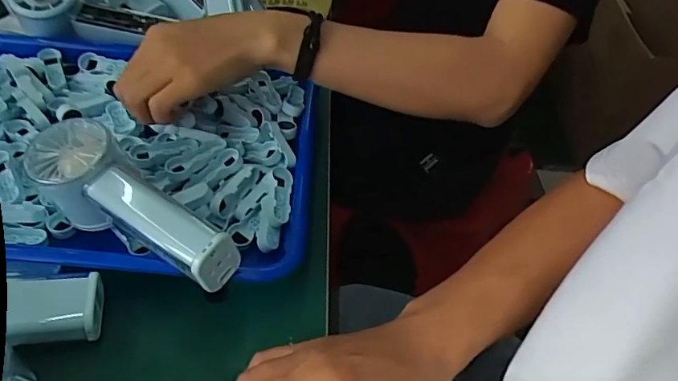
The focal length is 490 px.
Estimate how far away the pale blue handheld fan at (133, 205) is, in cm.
31.2
